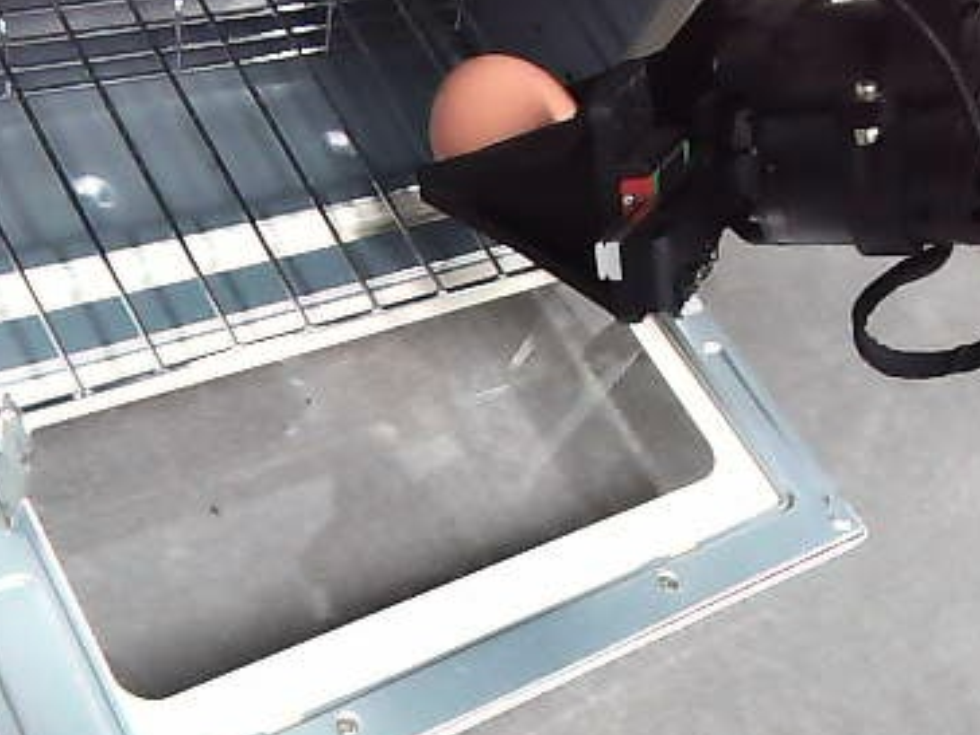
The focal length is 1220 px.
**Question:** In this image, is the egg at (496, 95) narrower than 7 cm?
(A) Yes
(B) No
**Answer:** (A)

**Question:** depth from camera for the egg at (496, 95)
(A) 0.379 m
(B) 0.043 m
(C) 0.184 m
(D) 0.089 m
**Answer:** (A)

